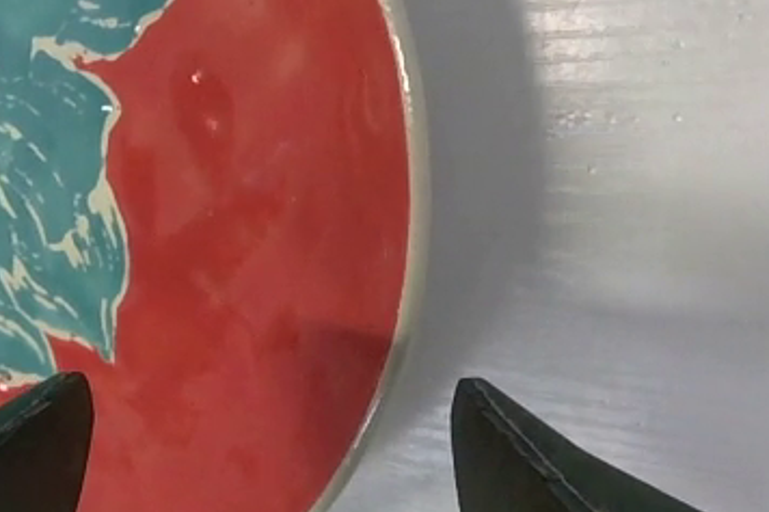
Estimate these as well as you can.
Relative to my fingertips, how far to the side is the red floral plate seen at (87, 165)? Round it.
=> 5 centimeters left
